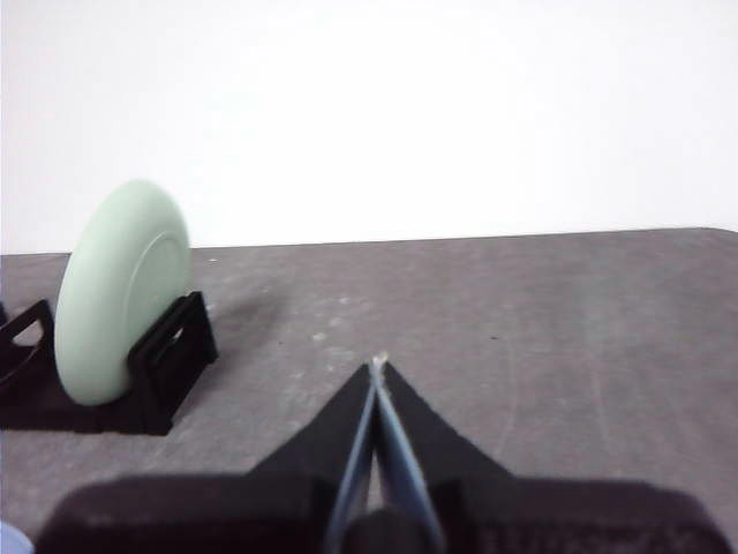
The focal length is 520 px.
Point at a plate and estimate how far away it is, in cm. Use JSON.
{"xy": [127, 271], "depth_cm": 39.1}
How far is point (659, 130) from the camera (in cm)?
71.2
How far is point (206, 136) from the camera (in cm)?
75.5
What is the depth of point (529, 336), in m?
0.532
